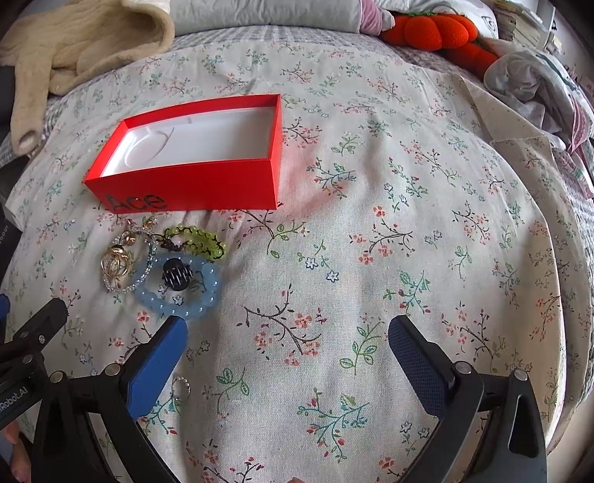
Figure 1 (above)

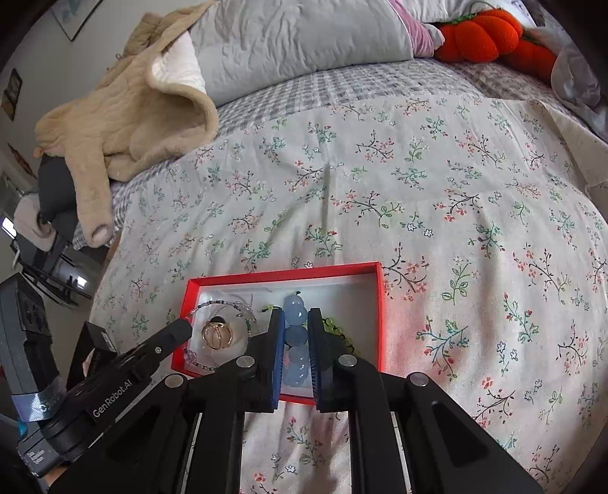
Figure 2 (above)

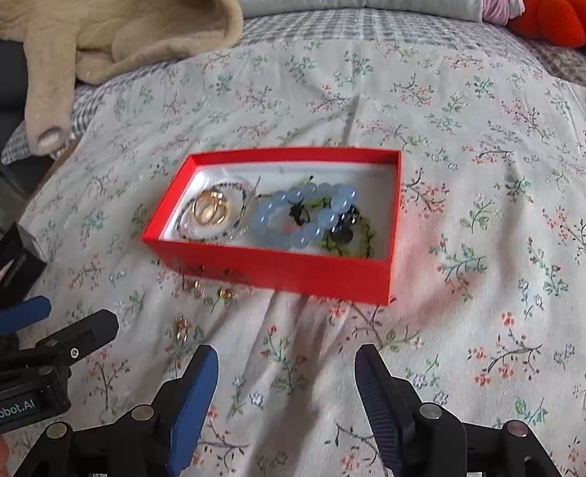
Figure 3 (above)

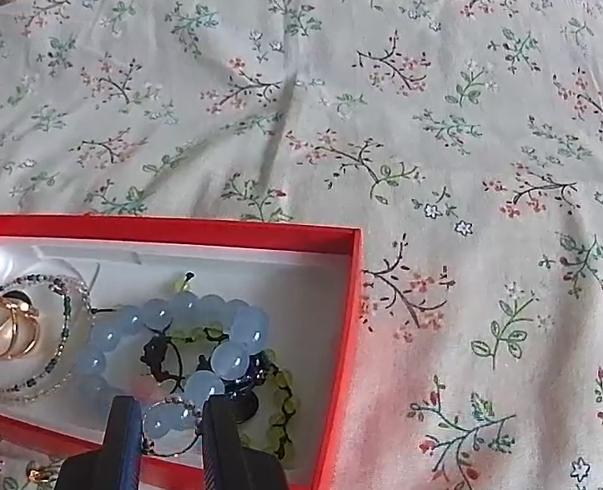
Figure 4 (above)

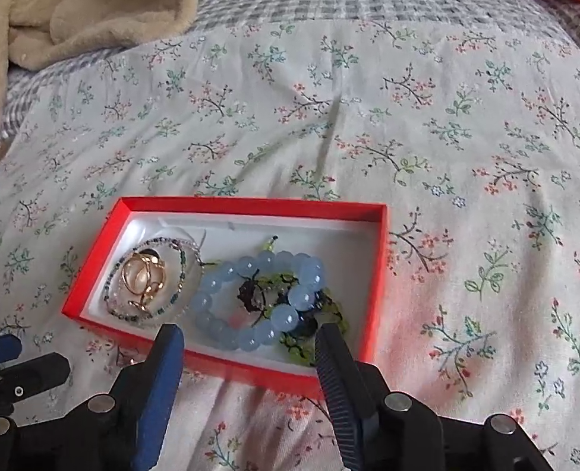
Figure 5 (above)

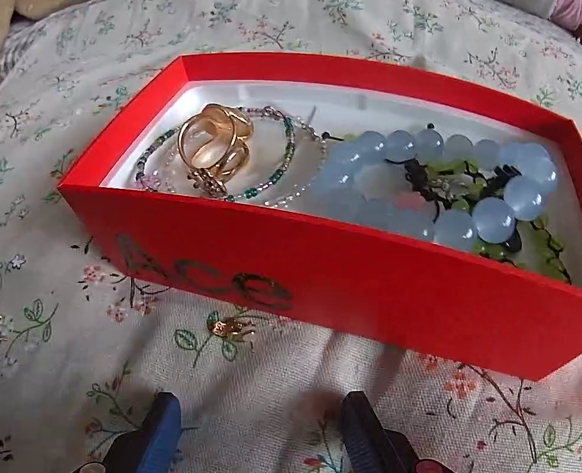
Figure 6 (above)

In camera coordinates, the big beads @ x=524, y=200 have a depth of 8.2 centimetres.
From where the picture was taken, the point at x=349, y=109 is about 14.7 centimetres away.
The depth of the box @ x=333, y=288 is 10.4 centimetres.
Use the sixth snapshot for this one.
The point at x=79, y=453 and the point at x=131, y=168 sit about 10.8 centimetres from each other.
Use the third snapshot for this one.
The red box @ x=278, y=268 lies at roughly 19.5 centimetres from the camera.
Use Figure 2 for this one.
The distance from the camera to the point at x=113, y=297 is 35.2 centimetres.
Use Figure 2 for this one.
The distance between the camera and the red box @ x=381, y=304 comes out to 13.3 centimetres.
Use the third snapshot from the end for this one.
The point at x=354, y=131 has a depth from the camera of 31.3 centimetres.
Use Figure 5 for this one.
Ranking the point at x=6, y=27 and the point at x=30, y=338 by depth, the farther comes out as the point at x=6, y=27.
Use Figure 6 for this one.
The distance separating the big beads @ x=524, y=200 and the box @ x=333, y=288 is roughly 6.0 centimetres.
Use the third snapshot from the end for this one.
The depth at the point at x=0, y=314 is 19.4 centimetres.
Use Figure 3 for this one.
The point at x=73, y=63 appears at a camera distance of 66.1 centimetres.
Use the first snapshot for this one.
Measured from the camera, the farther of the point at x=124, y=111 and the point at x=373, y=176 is the point at x=124, y=111.
